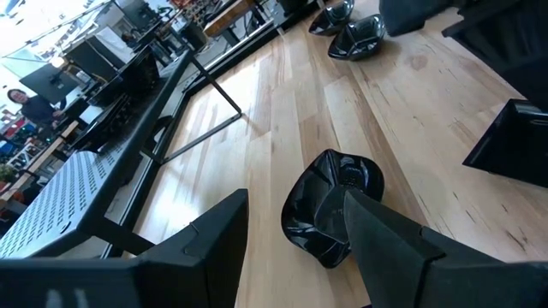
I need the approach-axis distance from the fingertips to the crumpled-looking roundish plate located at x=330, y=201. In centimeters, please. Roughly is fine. ~12 centimeters
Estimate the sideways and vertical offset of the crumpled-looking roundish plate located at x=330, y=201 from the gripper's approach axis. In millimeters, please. right: 37 millimeters, down: 64 millimeters
